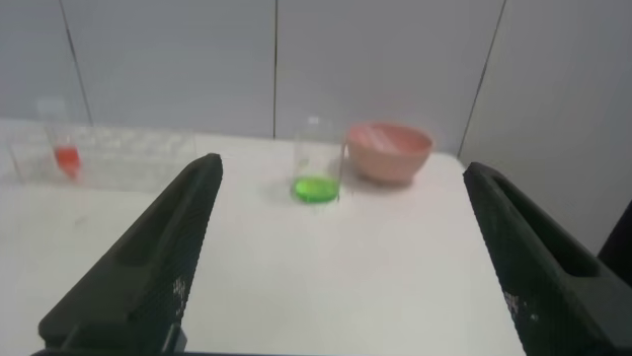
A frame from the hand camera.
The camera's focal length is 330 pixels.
<question>What's the camera's distance to the point at (227, 252) (millimetres)?</question>
<answer>387</answer>
<question>Let me check the distance from the point at (250, 245) to the point at (573, 39). (Unit: millimetres)</question>
<answer>656</answer>
<question>Measure the straight-line distance from the point at (227, 252) to the point at (41, 162). (Unit: millimetres)</question>
<answer>409</answer>
